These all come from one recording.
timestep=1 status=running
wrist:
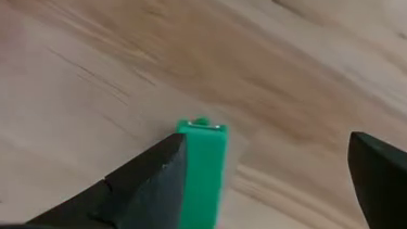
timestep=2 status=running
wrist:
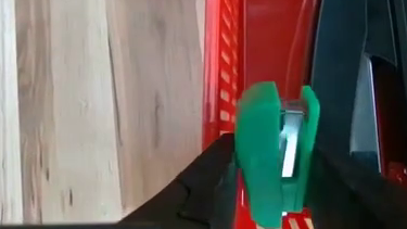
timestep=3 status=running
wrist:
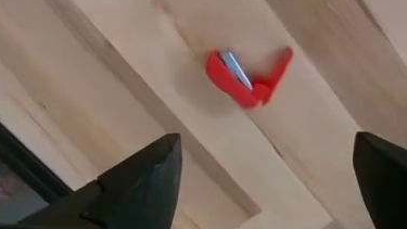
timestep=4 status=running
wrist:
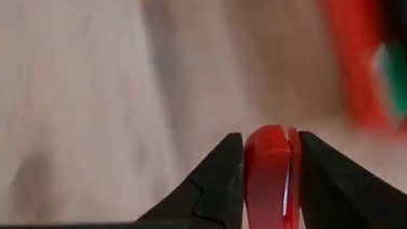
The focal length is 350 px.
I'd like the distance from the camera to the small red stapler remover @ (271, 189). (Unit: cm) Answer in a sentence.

The camera is 9.3 cm from the small red stapler remover @ (271, 189).

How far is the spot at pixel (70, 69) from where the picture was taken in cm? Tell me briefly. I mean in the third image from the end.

Estimated at 17.0 cm.

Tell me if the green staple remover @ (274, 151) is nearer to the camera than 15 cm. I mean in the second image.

yes

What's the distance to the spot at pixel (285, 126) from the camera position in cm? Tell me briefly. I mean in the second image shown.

It's roughly 8.7 cm from the lens.

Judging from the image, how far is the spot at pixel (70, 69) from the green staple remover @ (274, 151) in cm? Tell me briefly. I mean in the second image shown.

The distance is about 12.0 cm.

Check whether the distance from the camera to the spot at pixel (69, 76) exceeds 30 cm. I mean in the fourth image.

no

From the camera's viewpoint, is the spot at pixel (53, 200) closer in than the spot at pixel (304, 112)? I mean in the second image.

no

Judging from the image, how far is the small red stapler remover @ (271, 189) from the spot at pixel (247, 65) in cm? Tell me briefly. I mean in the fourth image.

roughly 9.3 cm

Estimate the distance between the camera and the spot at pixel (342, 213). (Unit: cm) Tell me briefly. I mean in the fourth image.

Around 6.7 cm.

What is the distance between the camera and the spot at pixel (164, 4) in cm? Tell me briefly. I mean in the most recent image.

The spot at pixel (164, 4) sits about 18.7 cm away.

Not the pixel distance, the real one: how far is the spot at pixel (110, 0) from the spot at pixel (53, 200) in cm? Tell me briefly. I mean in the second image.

Best guess: 9.5 cm.

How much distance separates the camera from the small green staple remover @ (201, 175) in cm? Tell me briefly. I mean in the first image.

12.4 cm, roughly.

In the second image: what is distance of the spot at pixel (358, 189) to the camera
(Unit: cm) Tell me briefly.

The spot at pixel (358, 189) sits about 6.8 cm away.

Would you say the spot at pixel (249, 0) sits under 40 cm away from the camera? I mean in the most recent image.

yes

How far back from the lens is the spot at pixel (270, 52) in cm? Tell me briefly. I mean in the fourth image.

The spot at pixel (270, 52) sits about 17.6 cm away.

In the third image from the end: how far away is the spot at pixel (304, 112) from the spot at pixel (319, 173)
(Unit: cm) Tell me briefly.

Estimated: 1.5 cm.

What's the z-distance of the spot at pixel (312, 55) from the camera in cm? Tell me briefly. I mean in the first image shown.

Its depth is about 12.8 cm.

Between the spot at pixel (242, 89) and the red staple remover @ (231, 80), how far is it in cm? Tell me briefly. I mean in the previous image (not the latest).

~0.8 cm

